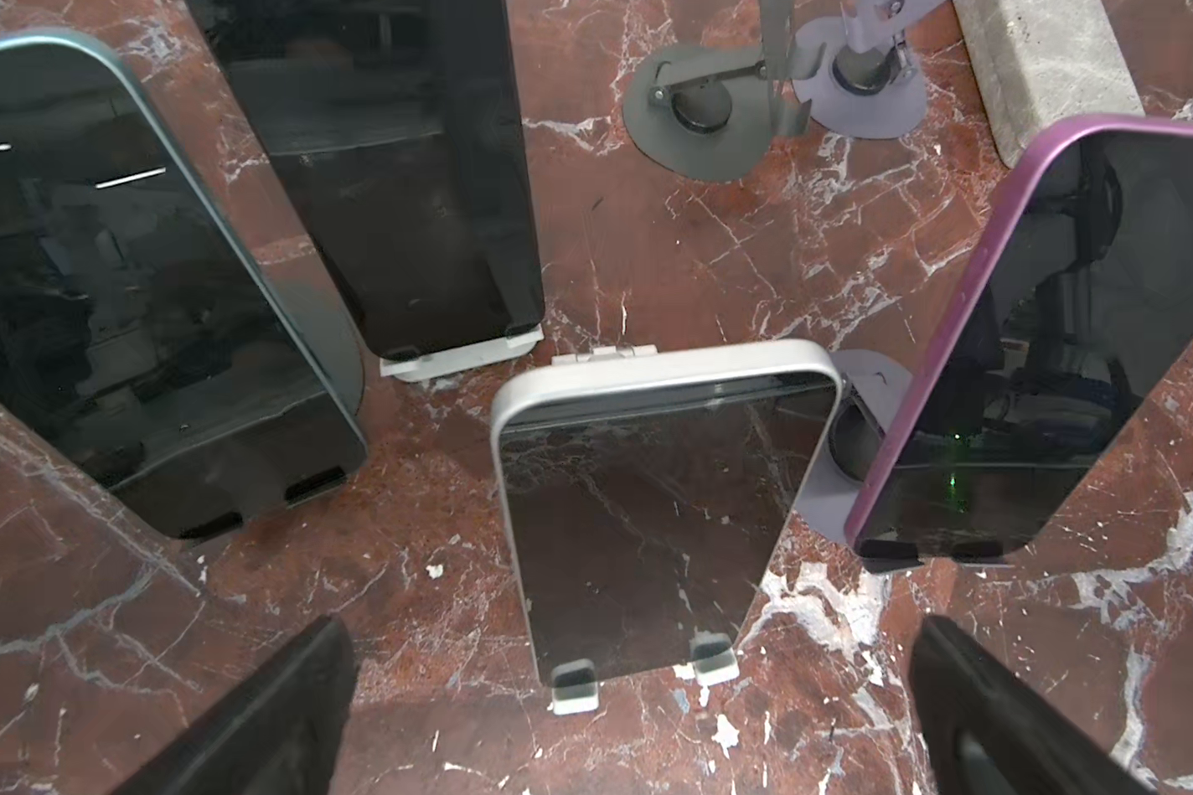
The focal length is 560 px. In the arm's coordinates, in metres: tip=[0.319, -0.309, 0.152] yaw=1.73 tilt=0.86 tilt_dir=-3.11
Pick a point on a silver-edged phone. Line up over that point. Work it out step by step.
Silver-edged phone: at (657, 508)
Spot straight below the gripper: (596, 618)
Gap right in the picture: about 0.010 m
Gap up in the picture: about 0.024 m
Picture right, in the arm's axes = (cos(yaw), sin(yaw)) = (cos(1.73), sin(1.73)) = (-0.159, 0.987)
Picture up, in the arm's axes = (-sin(yaw), cos(yaw)) = (-0.987, -0.159)
Move = gap right * picture right + gap up * picture up = 0.010 * (-0.159, 0.987) + 0.024 * (-0.987, -0.159) = (-0.025, 0.006) m
Target = tip + move = (0.319, -0.309) + (-0.025, 0.006) = (0.294, -0.303) m
Distance to move = sqrt((-0.025)^2 + 0.006^2) = 0.026 m
Lined up before moving (within 0.02 m)? 0.026 >= 0.02, so no
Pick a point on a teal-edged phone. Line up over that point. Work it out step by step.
Teal-edged phone: at (74, 282)
Spot straight below the gripper: (596, 618)
Gap right in the picture: about -0.134 m
Gap up in the picture: about 0.074 m
Picture right, in the arm's axes = (cos(yaw), sin(yaw)) = (cos(1.73), sin(1.73)) = (-0.159, 0.987)
Picture up, in the arm's axes = (-sin(yaw), cos(yaw)) = (-0.987, -0.159)
Move = gap right * picture right + gap up * picture up = -0.134 * (-0.159, 0.987) + 0.074 * (-0.987, -0.159) = (-0.052, -0.144) m
Target = tip + move = (0.319, -0.309) + (-0.052, -0.144) = (0.267, -0.453) m
Distance to move = sqrt((-0.052)^2 + (-0.144)^2) = 0.153 m
Lined up before moving (within 0.02 m)? 0.153 >= 0.02, so no
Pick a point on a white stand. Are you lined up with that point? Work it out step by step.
White stand: at (577, 688)
Spot straight below the gripper: (596, 618)
Gap right in the picture: about -0.002 m
Gap up in the picture: about -0.024 m
Picture right, in the arm's axes = (cos(yaw), sin(yaw)) = (cos(1.73), sin(1.73)) = (-0.159, 0.987)
Picture up, in the arm's axes = (-sin(yaw), cos(yaw)) = (-0.987, -0.159)
Move = gap right * picture right + gap up * picture up = -0.002 * (-0.159, 0.987) + (-0.024) * (-0.987, -0.159) = (0.024, 0.002) m
Target = tip + move = (0.319, -0.309) + (0.024, 0.002) = (0.343, -0.307) m
Distance to move = sqrt(0.024^2 + 0.002^2) = 0.024 m
Lined up (within 0.02 m)? 0.024 >= 0.02, so no
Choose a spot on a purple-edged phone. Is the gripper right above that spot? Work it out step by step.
Purple-edged phone: at (1082, 344)
Spot straight below the gripper: (596, 618)
Gap right in the picture: about 0.124 m
Gap up in the picture: about 0.062 m
Picture right, in the arm's axes = (cos(yaw), sin(yaw)) = (cos(1.73), sin(1.73)) = (-0.159, 0.987)
Picture up, in the arm's axes = (-sin(yaw), cos(yaw)) = (-0.987, -0.159)
Move = gap right * picture right + gap up * picture up = 0.124 * (-0.159, 0.987) + 0.062 * (-0.987, -0.159) = (-0.081, 0.113) m
Target = tip + move = (0.319, -0.309) + (-0.081, 0.113) = (0.238, -0.196) m
Distance to move = sqrt((-0.081)^2 + 0.113^2) = 0.139 m
Lined up (within 0.02 m)? 0.139 >= 0.02, so no
